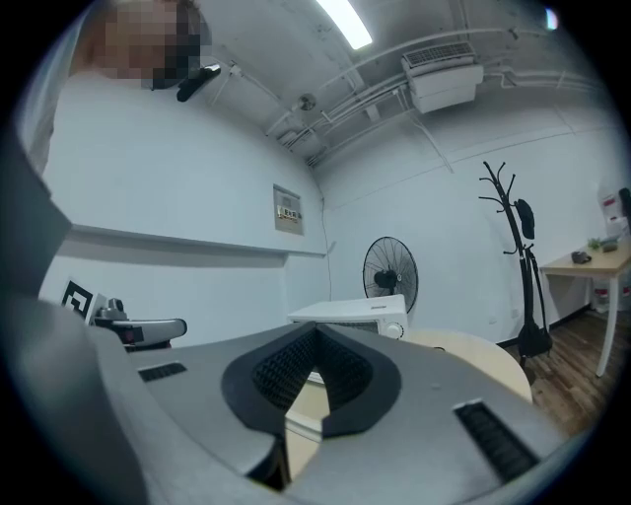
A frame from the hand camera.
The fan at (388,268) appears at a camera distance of 4.3 feet.
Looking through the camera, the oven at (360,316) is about 1.4 feet away.
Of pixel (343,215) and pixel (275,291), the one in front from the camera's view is pixel (275,291).
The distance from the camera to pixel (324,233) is 7.2 feet.
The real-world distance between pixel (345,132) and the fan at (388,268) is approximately 7.1 feet.
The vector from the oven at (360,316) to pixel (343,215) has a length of 5.9 feet.
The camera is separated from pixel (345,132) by 6.6 feet.
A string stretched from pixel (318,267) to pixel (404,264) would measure 3.5 feet.
